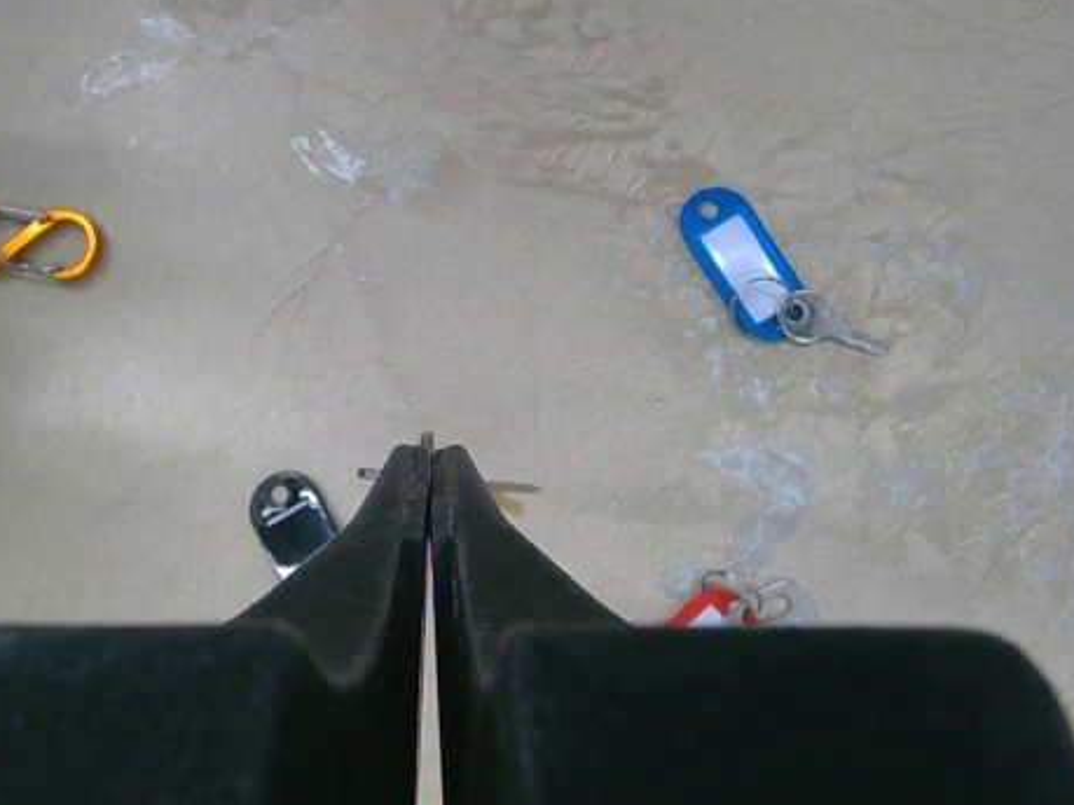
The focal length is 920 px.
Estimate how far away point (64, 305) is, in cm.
29.0
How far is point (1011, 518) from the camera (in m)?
0.25
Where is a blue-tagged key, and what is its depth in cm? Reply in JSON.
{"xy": [752, 274], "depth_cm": 26.2}
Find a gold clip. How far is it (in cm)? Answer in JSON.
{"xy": [33, 221], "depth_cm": 29.2}
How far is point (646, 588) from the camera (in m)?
0.26
